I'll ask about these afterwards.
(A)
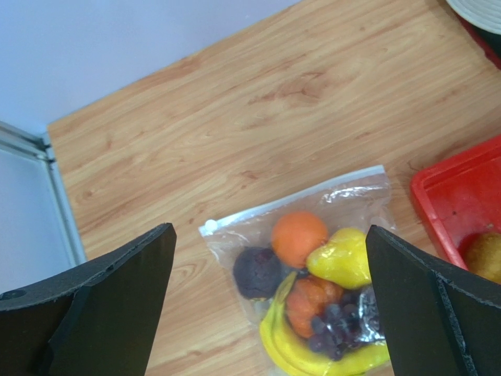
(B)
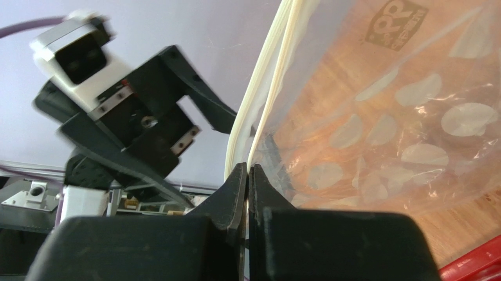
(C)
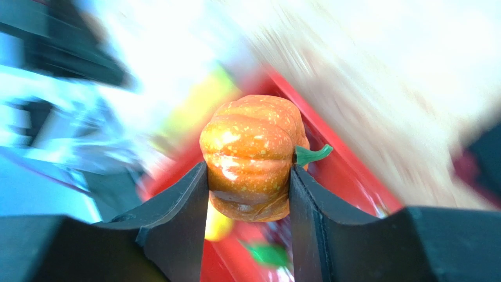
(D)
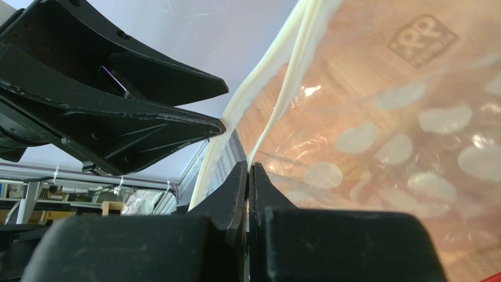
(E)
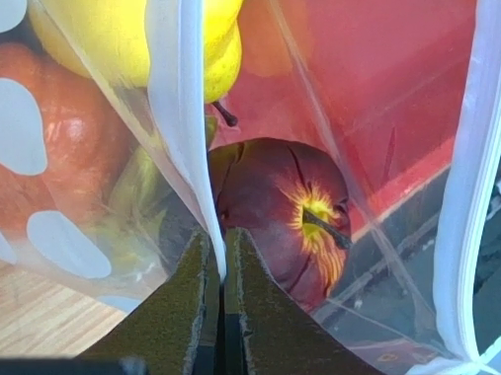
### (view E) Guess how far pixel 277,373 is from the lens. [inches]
2.9 in

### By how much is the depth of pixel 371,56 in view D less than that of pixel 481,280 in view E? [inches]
5.3 in

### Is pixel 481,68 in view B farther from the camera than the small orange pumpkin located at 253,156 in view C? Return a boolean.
true

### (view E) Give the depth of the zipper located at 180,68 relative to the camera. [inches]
4.2 in

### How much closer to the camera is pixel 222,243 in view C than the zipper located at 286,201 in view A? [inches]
2.9 in

